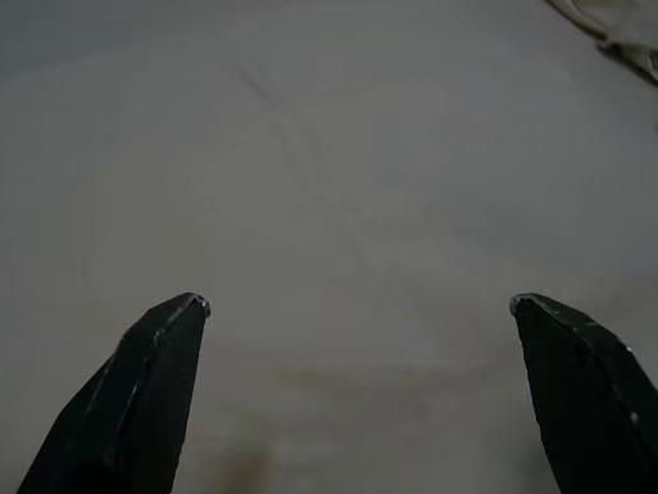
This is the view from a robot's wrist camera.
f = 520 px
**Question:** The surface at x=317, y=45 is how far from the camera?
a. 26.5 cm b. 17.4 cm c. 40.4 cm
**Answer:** c. 40.4 cm

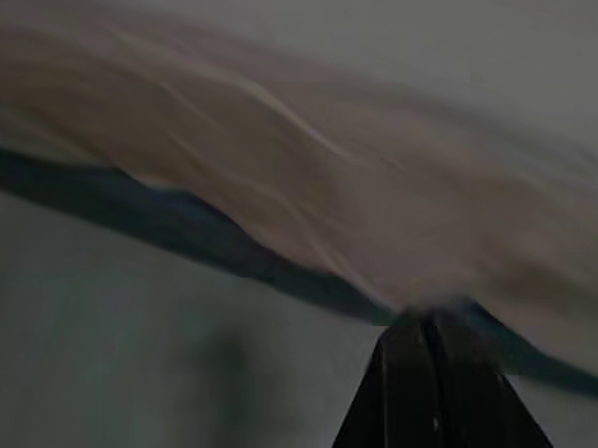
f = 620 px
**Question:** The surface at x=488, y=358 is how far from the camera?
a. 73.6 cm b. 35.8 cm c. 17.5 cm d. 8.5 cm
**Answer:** d. 8.5 cm

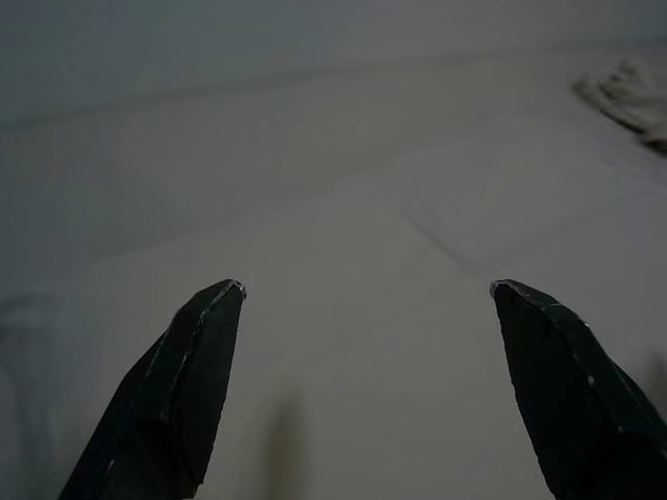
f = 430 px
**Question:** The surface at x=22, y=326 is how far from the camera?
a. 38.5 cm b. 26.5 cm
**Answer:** b. 26.5 cm

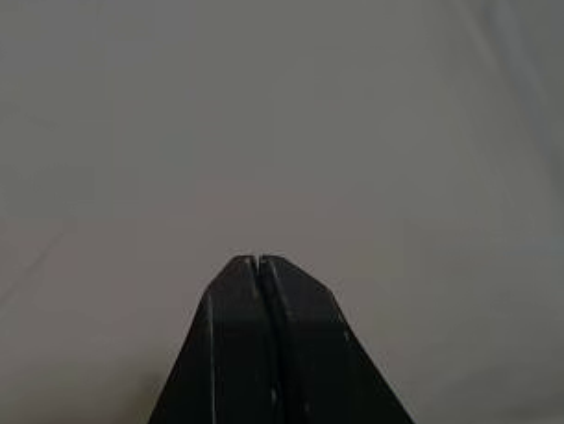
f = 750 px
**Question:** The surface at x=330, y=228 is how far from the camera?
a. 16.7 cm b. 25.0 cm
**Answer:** b. 25.0 cm

